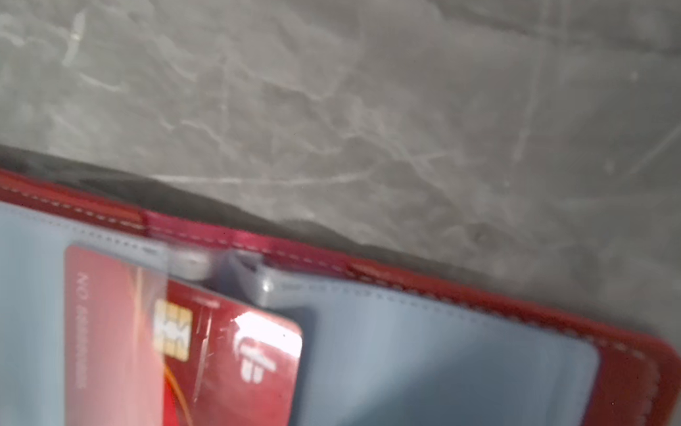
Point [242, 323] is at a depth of 88mm.
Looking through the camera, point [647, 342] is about 75mm away.
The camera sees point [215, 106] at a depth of 85mm.
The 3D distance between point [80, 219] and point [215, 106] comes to 40mm.
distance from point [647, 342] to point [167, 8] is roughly 101mm
